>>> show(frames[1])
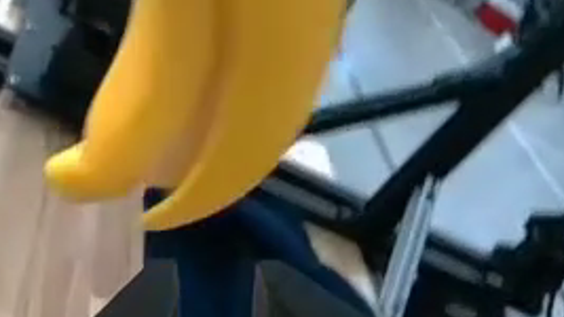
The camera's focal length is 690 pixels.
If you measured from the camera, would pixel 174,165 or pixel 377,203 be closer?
Pixel 174,165, I think.
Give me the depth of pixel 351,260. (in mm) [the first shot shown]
Approximately 759 mm.
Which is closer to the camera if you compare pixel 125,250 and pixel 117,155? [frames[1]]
pixel 117,155
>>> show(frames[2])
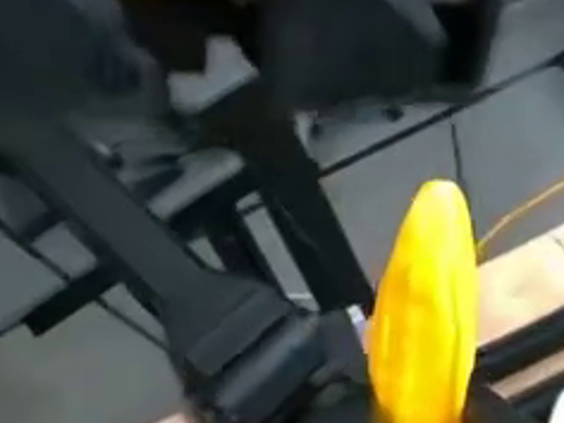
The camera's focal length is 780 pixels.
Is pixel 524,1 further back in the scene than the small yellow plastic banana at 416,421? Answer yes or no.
yes
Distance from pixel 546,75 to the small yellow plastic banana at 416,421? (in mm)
Close to 2871 mm.
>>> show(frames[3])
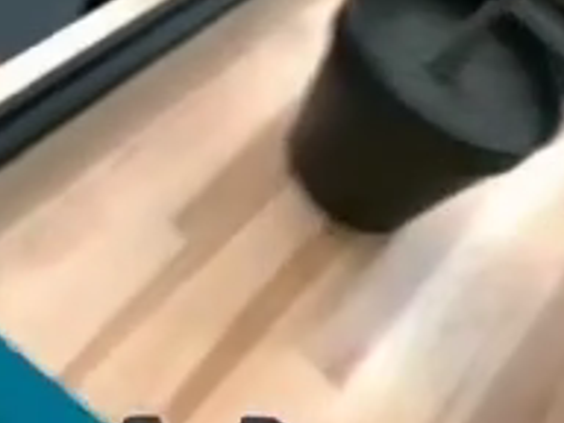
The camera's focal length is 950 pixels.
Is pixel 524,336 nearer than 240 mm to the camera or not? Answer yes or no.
no
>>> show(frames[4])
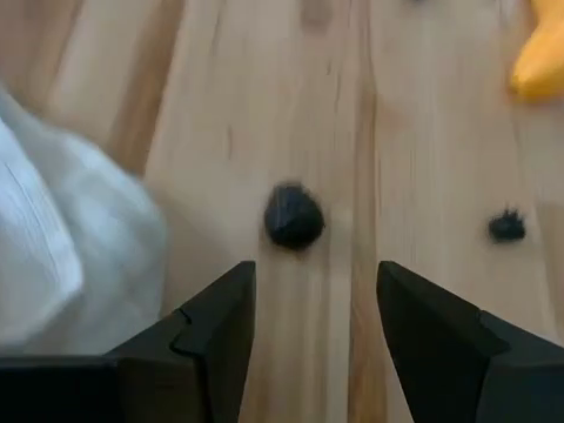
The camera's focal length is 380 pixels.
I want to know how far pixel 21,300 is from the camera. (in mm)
The depth is 88 mm.
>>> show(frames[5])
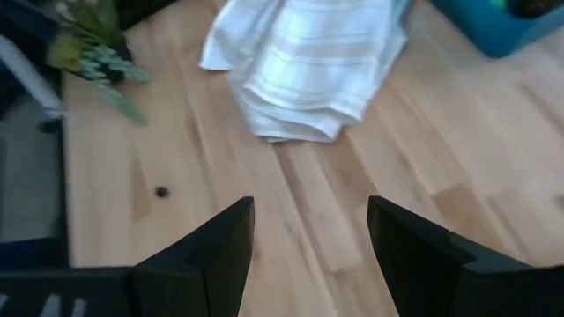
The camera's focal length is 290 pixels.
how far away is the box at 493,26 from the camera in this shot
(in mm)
Looks like 277 mm.
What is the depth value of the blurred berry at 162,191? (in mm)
It's roughly 371 mm from the lens.
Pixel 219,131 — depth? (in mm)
It's 385 mm away.
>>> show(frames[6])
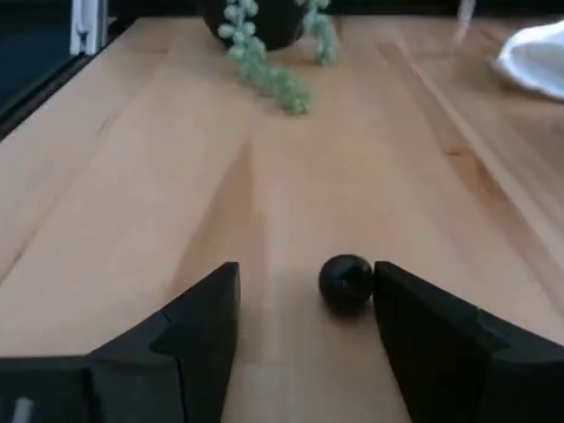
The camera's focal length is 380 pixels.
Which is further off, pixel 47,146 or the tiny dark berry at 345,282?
Pixel 47,146 is the more distant one.
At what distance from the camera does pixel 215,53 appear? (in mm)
I'd say 283 mm.
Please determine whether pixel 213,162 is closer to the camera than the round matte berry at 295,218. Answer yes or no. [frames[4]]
no
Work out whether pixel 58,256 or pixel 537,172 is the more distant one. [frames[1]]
It's pixel 537,172.
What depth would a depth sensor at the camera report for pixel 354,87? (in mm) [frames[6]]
That's 232 mm.
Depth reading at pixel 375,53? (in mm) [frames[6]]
It's about 282 mm away.
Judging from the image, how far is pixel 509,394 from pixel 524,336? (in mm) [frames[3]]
My estimate is 43 mm.
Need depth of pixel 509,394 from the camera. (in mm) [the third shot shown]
Close to 502 mm.
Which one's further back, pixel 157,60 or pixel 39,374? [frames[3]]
It would be pixel 157,60.
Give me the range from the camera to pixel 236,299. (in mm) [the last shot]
Pixel 236,299 sits about 97 mm away.
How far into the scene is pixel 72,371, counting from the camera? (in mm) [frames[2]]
About 2512 mm from the camera.
